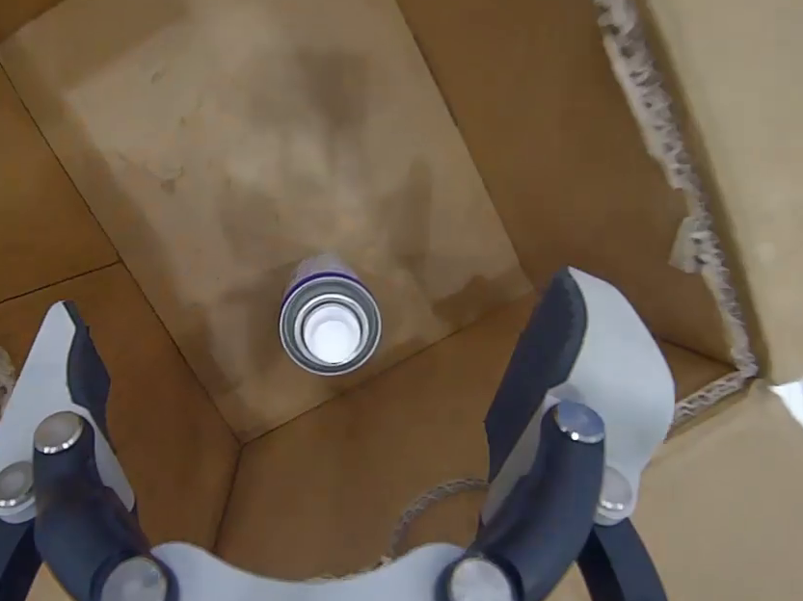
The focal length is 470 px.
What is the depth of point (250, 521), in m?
0.237
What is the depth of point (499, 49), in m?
0.188
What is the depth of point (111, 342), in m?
0.232
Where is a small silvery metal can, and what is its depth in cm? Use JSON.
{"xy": [328, 317], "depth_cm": 18.9}
